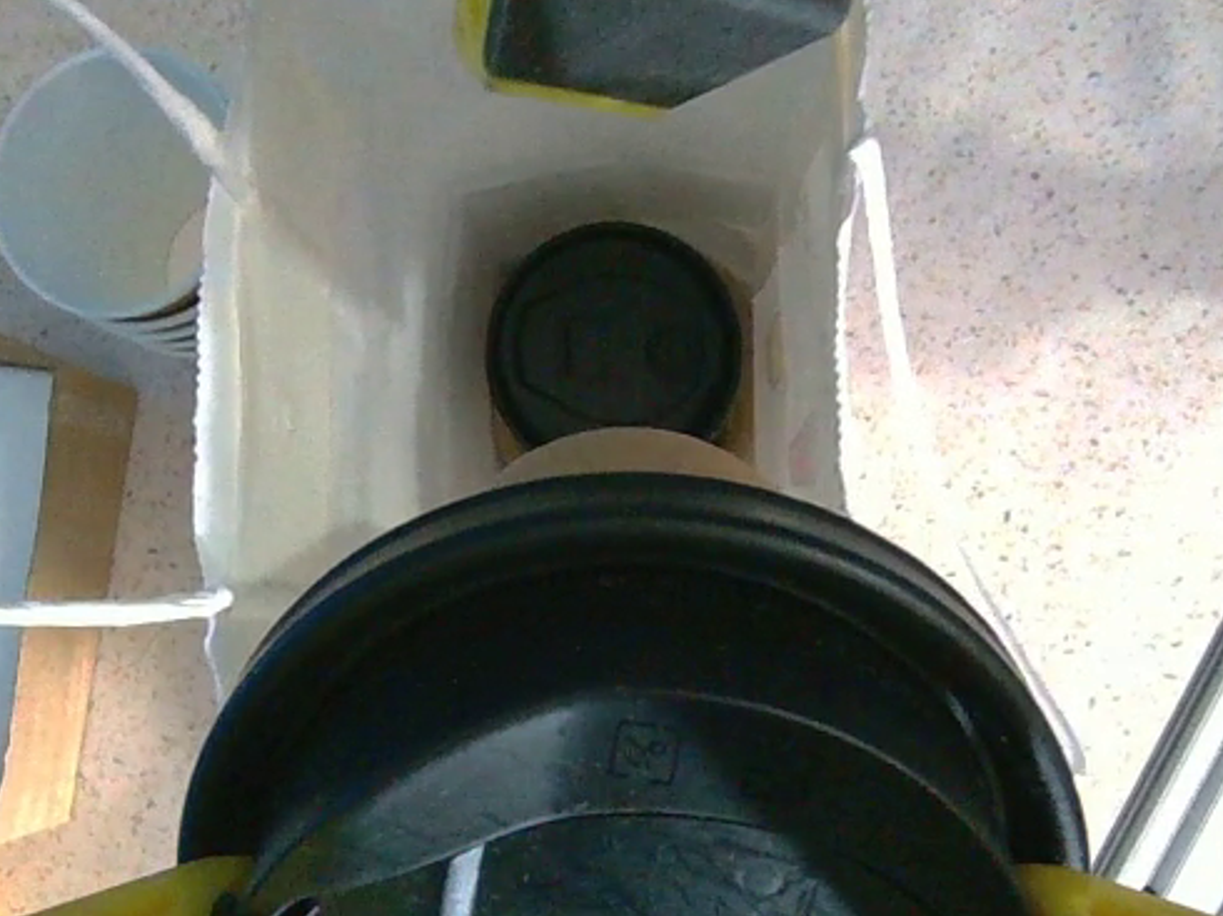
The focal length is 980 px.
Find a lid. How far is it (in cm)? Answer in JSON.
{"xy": [612, 330], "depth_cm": 32.2}
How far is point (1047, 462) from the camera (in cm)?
41.2
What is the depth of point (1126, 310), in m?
0.411
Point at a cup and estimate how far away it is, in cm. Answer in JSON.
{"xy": [98, 185], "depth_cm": 34.7}
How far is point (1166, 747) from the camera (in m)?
0.403
